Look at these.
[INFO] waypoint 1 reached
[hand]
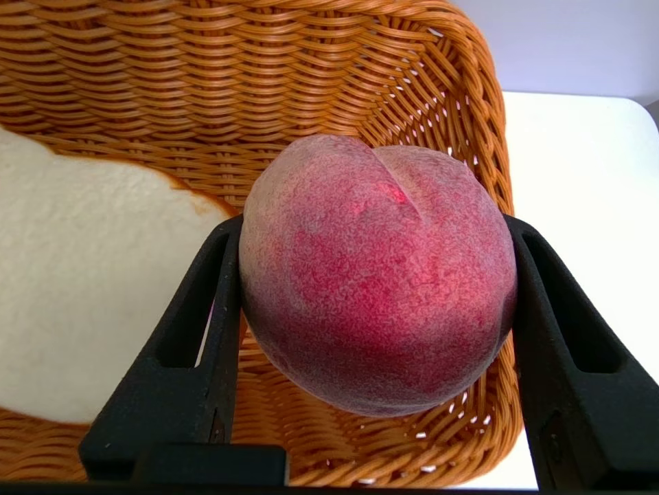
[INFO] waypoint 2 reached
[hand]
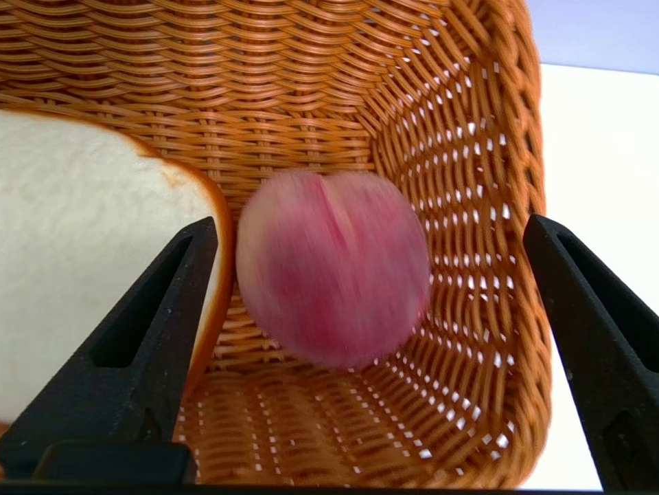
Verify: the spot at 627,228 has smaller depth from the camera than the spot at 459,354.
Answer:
nope
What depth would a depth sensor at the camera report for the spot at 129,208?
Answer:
17.0 cm
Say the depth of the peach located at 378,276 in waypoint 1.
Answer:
8.6 cm
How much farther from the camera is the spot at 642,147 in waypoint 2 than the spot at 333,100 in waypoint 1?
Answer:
6.8 cm
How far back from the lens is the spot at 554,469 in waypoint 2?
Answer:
25.5 cm
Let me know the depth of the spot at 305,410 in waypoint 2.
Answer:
17.9 cm
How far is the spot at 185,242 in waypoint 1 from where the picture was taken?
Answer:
20.2 cm
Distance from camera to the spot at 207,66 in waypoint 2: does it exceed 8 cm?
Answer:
yep
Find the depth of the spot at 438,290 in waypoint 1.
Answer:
8.6 cm
